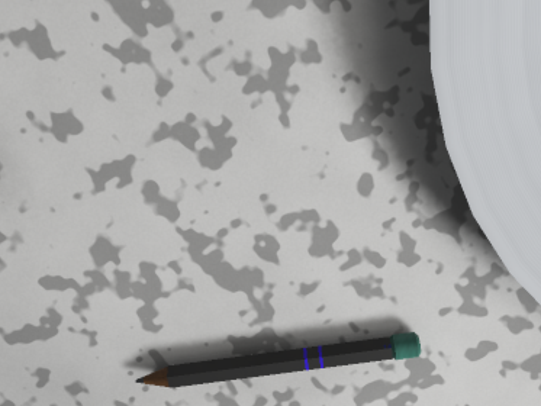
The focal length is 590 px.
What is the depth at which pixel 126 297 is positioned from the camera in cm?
18.7

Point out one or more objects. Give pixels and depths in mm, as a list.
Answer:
- pencil (286, 361): 183 mm

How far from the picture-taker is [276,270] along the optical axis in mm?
183

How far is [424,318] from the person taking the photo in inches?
7.30

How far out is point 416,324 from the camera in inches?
7.33

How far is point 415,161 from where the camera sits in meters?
0.17

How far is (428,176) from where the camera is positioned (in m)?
0.17

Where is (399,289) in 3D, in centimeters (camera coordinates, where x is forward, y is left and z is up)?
(18.3, -4.1, -2.7)

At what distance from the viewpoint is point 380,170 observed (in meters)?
0.17

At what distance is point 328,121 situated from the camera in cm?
16.9
